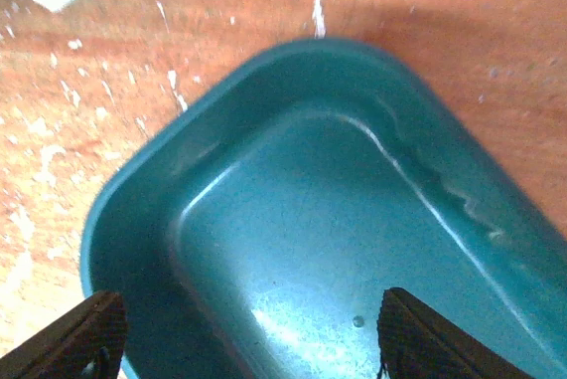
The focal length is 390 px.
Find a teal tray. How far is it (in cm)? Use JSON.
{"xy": [319, 183], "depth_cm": 20.6}
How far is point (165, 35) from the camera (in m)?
0.233
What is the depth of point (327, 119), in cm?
20.5
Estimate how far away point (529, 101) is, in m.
0.186
